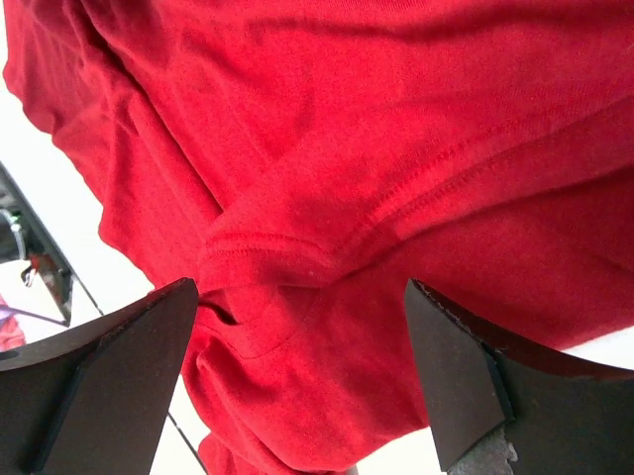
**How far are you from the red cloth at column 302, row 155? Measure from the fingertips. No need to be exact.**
About 0.05 m

